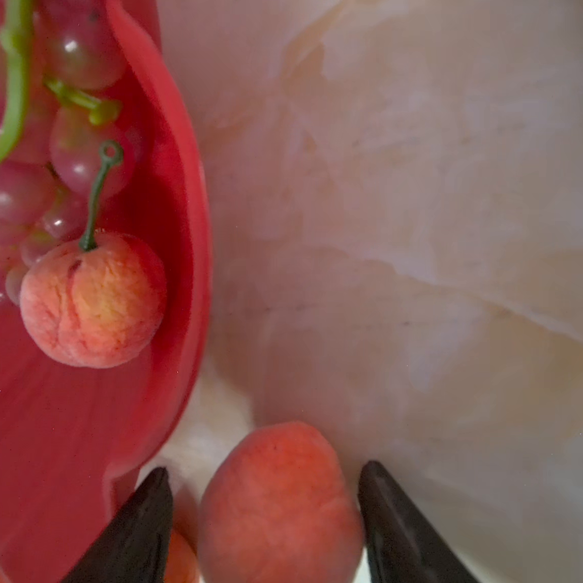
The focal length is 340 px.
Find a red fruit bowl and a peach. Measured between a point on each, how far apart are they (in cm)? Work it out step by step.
Red fruit bowl: pixel (29, 437), depth ~ 16.0 cm
Peach: pixel (280, 526), depth ~ 7.8 cm
Gap in the image plane ~ 11.5 cm
Depth gap = 16.0 - 7.8 = 8.2 cm
Straight-line distance = sqrt(gap in the image plane**2 + depth gap**2) = sqrt(11.5**2 + 8.2**2) = 14.1 cm
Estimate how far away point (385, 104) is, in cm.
8.4
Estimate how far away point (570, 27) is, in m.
0.065
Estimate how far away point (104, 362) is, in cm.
10.0
